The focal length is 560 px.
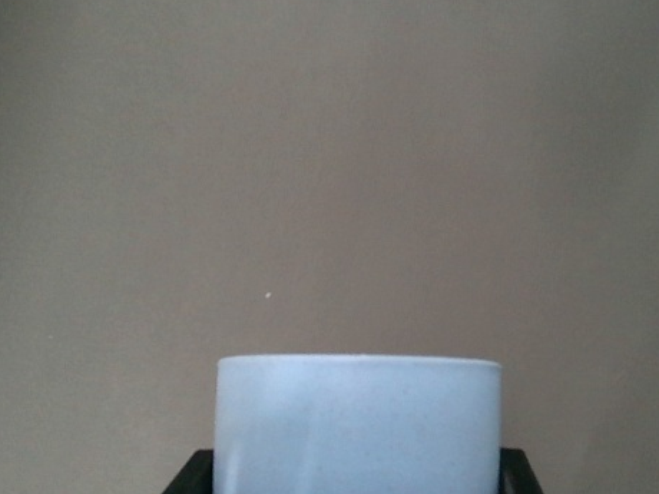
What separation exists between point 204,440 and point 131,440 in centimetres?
7.0

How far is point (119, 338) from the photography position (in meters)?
0.53

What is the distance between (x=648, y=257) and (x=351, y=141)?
302 millimetres

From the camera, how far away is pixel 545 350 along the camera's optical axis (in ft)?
1.69

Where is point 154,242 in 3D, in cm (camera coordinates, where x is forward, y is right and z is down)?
(52.4, -15.9, -0.3)

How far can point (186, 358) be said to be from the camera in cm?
53.3

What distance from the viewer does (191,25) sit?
1.656 ft

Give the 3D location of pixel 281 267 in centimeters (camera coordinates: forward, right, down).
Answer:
(52.1, -4.3, 1.9)

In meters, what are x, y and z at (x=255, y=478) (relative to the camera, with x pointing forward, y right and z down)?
(0.117, -0.016, 0.050)

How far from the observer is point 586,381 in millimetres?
516

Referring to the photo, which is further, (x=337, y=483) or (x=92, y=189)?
(x=92, y=189)

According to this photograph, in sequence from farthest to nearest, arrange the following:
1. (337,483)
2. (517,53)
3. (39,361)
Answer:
(39,361), (517,53), (337,483)

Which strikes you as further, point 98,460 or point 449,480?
point 98,460

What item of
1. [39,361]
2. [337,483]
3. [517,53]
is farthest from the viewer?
[39,361]

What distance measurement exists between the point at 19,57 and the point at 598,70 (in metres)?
0.51

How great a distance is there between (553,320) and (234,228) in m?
0.31

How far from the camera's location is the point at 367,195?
51.1 centimetres

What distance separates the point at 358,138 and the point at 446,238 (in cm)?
12.1

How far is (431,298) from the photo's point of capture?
516 millimetres

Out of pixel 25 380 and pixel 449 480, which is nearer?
pixel 449 480

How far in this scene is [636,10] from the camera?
0.48 m

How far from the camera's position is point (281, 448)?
0.375 feet

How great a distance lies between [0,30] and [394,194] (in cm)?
36.6
